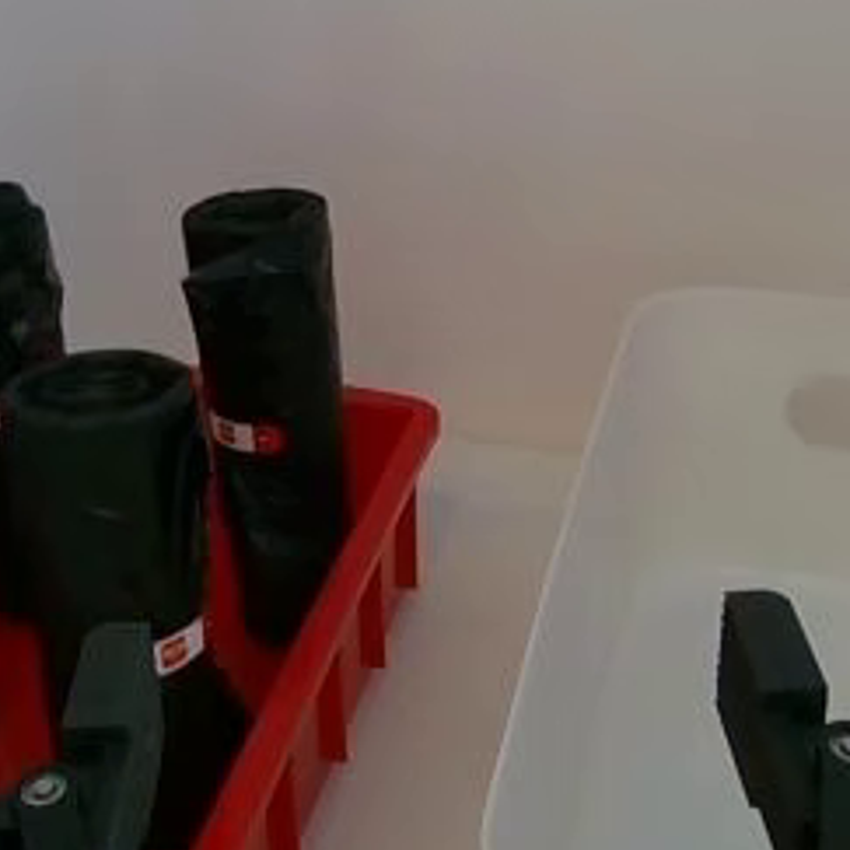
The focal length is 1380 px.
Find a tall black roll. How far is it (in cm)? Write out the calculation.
Location: (106, 431)
Edge pixels: (40, 620), (206, 594)
Span in the image = sqrt((206 - 40)^2 + (620 - 594)^2) = 168 px
Physical span ≈ 4.1 cm
Depth = focal length * physical span / span in the image = 1380 * 4.1 / 168 = 33.7 cm
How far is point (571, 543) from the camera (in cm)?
36.3
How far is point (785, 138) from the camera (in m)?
0.533
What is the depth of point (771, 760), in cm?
15.0
